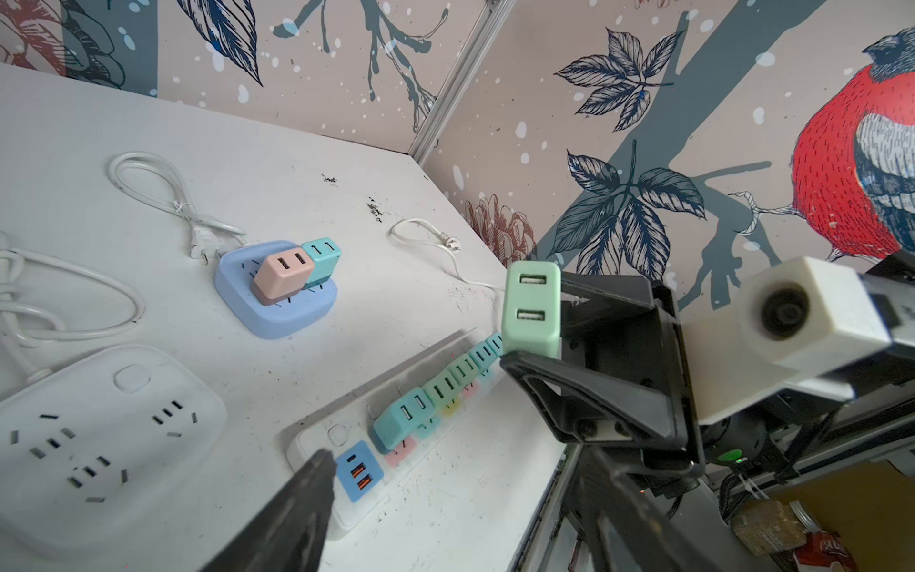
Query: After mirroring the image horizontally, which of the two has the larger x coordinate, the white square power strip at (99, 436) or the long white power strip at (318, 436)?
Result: the white square power strip
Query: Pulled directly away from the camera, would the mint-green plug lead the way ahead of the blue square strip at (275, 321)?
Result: no
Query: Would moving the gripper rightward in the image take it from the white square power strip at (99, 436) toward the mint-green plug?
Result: yes
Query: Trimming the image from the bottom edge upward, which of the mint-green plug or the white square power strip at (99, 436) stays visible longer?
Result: the mint-green plug
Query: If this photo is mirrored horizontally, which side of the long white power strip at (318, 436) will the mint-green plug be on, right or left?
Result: left
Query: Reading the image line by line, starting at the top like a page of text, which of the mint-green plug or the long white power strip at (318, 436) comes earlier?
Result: the mint-green plug
